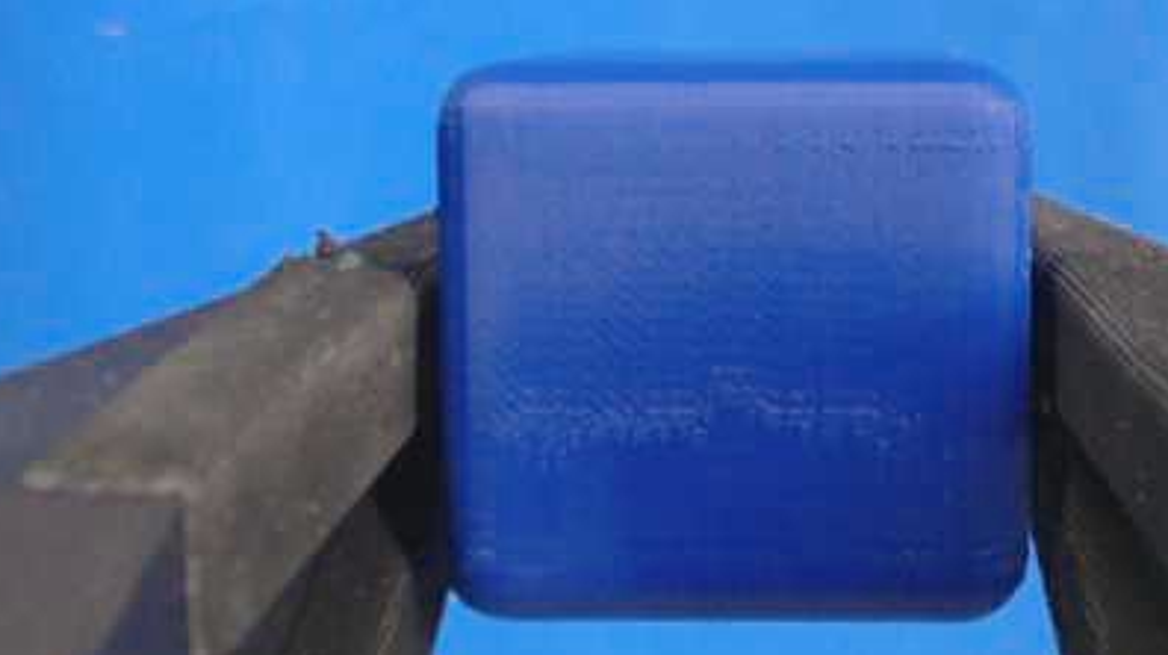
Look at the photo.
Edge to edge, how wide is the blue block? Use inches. 1.5
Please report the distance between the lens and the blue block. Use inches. 4.6
